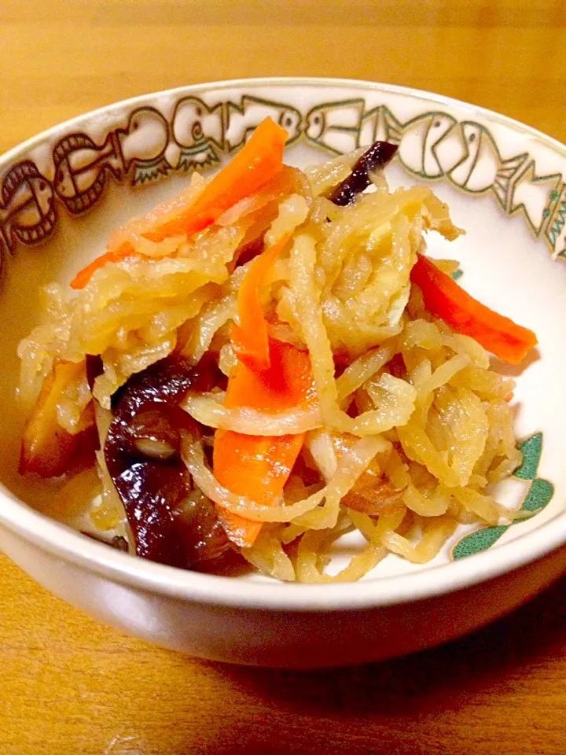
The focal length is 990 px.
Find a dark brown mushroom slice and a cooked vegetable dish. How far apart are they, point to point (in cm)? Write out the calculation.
Dark brown mushroom slice: pixel (161, 465), depth ≈ 17.1 cm
Cooked vegetable dish: pixel (274, 374), depth ≈ 17.4 cm
Gap across the image ≈ 2.5 cm
Depth gap = 17.4 - 17.1 = 0.3 cm
Total distance = sqrt(gap across the image^2 + depth gap^2) = sqrt(2.5^2 + 0.3^2) = 2.5 cm
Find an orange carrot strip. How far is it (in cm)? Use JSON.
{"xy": [207, 203], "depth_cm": 18.1}
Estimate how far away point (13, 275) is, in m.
0.20
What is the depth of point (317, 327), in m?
0.17
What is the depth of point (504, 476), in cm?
18.7
